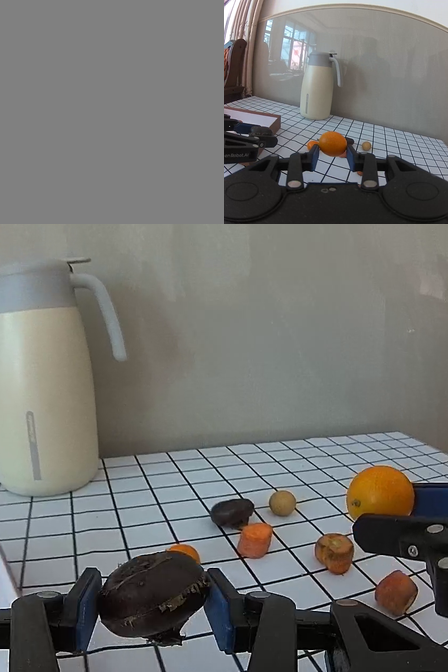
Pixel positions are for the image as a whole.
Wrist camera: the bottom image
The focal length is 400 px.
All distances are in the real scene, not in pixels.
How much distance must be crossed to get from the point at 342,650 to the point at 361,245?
28.81 inches

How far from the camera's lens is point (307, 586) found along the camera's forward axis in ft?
0.998

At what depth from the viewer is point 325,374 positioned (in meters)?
0.679

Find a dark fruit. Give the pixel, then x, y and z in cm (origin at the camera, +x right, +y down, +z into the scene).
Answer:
(152, 601), at (-2.1, 4.8, 11.7)

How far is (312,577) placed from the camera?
0.316 meters

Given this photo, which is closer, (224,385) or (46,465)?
(46,465)

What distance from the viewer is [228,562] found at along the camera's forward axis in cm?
33.4

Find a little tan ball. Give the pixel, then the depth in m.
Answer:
[283, 501], 0.409 m

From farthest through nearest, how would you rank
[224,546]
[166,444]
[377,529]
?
[166,444] → [224,546] → [377,529]

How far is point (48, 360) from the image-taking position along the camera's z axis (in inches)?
15.30

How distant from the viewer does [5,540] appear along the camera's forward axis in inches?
13.20

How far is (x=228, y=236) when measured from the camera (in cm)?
55.1

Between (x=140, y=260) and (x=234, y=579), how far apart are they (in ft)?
1.461

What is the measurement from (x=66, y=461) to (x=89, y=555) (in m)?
0.141

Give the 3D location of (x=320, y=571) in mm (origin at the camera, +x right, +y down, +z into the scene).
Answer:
(86, 103, 325)

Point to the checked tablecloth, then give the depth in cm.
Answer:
(132, 498), 43.9 cm

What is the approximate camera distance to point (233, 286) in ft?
1.894

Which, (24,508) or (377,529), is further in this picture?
(24,508)

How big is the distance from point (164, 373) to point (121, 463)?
0.151 m

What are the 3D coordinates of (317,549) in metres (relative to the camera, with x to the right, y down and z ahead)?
(0.084, 0.086, 0.332)
